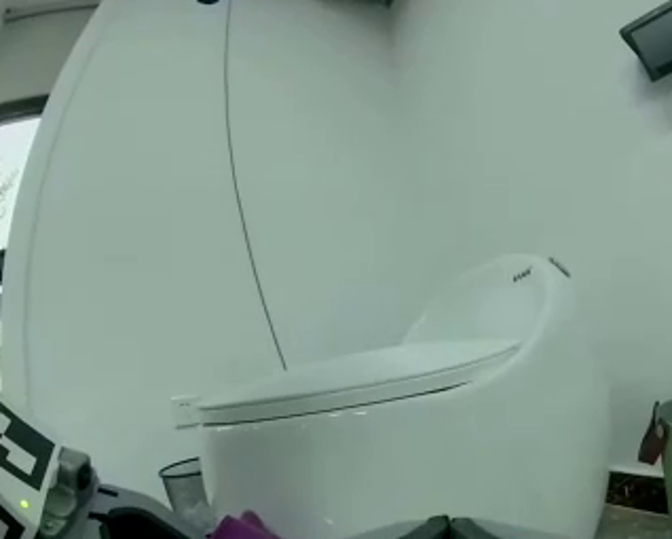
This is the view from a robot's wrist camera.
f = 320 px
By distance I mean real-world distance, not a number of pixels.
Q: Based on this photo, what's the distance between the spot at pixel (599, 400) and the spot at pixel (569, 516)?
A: about 180 mm
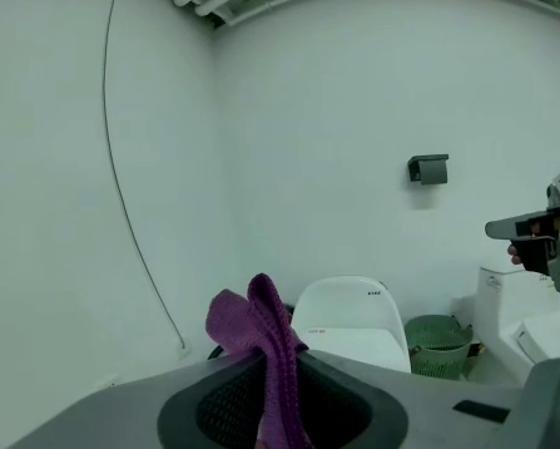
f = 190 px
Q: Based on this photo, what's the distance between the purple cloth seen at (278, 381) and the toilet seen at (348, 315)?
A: about 677 mm
